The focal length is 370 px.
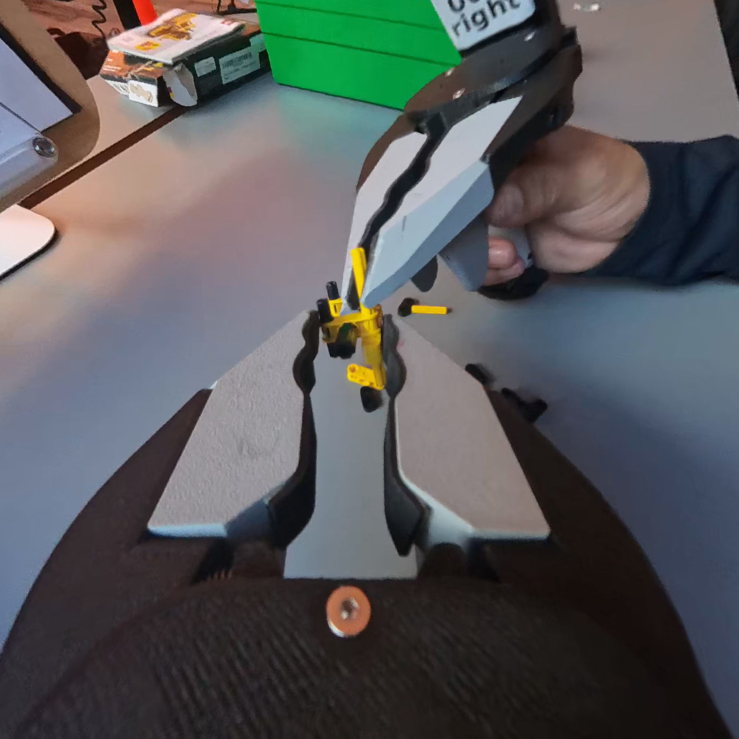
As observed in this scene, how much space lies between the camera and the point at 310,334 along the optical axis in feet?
0.39

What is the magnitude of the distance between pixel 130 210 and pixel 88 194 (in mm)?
53

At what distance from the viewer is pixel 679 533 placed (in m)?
0.19

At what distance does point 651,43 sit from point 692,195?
53.5 centimetres

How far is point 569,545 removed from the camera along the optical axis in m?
0.06

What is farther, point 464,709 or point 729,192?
point 729,192

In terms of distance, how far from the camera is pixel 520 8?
163mm

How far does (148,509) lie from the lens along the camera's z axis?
0.07m

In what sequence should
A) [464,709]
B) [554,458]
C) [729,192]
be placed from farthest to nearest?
[729,192], [554,458], [464,709]

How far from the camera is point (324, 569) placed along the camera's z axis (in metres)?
0.17

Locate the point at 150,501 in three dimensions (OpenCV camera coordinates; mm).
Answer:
(-40, 24, 67)

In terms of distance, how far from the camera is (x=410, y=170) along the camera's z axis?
0.15 metres

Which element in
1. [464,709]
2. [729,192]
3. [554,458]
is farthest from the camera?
[729,192]

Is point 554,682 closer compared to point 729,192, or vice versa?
point 554,682

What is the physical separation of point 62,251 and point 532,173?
331mm

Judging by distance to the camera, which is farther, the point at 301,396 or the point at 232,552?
the point at 301,396

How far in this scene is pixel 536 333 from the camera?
24.8 cm

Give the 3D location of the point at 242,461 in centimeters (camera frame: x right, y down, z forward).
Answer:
(-2.6, 1.8, 7.5)

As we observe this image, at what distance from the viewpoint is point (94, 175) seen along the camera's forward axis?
0.33 meters

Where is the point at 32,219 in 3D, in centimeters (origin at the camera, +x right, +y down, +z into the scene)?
(-27.9, -12.5, 28.8)

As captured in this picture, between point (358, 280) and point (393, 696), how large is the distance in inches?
4.48

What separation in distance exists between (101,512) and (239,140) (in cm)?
41.3

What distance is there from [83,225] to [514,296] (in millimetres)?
344
